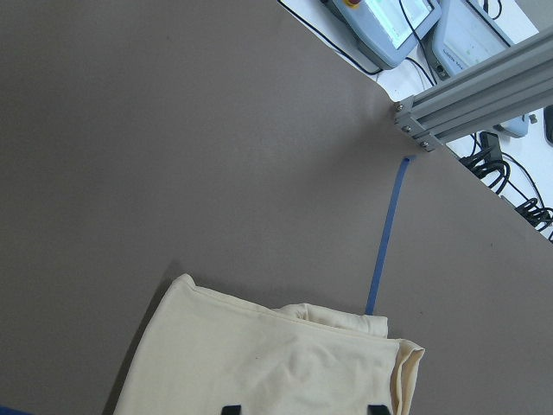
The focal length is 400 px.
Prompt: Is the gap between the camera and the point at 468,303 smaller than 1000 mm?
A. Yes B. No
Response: A

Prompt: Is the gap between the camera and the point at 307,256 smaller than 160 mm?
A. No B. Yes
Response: A

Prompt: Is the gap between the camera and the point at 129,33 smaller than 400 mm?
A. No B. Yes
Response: B

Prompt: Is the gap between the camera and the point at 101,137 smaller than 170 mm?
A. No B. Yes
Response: A

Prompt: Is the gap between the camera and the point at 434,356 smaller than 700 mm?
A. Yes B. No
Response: A

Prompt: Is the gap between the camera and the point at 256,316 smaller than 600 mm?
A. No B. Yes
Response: B

